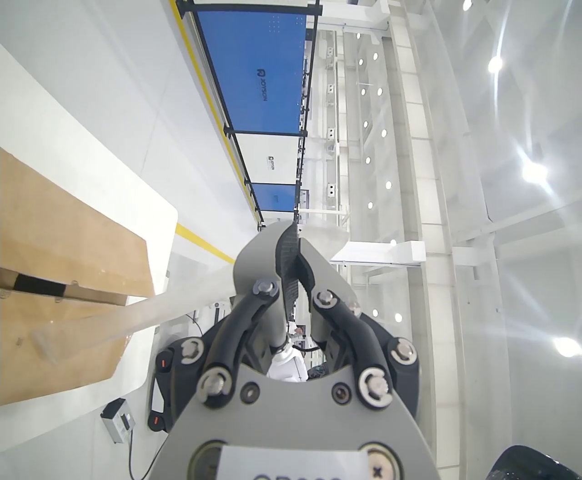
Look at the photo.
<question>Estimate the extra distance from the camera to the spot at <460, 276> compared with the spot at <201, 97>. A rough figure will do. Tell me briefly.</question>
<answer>Around 2.6 meters, I think.</answer>
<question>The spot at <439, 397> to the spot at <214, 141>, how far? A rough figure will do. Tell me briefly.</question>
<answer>Approximately 6.4 meters.</answer>
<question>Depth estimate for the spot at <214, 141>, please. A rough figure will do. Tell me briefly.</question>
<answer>Approximately 2.6 meters.</answer>
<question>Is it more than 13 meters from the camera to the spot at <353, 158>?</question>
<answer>No.</answer>
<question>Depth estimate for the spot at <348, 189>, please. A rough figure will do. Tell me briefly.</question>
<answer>7.2 meters, roughly.</answer>
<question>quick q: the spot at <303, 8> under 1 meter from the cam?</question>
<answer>No.</answer>
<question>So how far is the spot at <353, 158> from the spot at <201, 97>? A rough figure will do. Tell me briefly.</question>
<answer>About 6.0 meters apart.</answer>
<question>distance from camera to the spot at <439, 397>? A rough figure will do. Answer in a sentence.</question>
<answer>The camera is 4.4 meters from the spot at <439, 397>.</answer>
